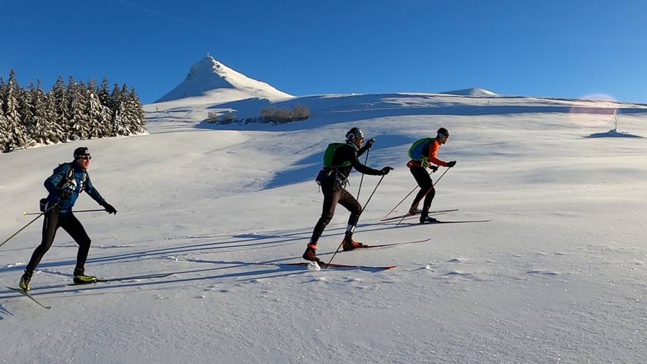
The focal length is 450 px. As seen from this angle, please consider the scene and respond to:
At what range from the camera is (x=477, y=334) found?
12.4 feet

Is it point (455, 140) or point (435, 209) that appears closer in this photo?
point (435, 209)

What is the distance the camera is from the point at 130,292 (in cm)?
527

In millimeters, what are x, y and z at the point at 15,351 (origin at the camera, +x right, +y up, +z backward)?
(-2735, -1503, -3700)

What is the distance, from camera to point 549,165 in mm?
21685

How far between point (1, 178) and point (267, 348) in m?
34.8

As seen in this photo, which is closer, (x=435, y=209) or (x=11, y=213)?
(x=435, y=209)

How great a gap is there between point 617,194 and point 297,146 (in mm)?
33651

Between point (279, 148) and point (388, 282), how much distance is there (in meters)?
39.1

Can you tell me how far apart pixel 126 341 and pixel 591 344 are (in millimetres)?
3805

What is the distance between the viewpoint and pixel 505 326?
3883 mm

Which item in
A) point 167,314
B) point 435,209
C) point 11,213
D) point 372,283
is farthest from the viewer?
point 11,213

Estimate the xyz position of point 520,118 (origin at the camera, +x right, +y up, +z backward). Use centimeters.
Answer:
(2618, 836, -6255)

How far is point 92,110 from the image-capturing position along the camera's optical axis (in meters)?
54.4

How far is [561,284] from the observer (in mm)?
4880

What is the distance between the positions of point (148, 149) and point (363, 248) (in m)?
39.5

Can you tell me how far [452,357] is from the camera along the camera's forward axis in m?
3.39

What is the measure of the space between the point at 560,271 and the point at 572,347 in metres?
2.05

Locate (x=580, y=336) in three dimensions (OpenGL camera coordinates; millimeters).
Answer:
(2007, -1214, -3642)

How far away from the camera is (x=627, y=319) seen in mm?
3862

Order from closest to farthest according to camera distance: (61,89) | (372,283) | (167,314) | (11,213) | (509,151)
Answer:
1. (167,314)
2. (372,283)
3. (11,213)
4. (509,151)
5. (61,89)

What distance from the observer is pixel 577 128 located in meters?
52.5

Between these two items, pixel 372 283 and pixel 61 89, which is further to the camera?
pixel 61 89
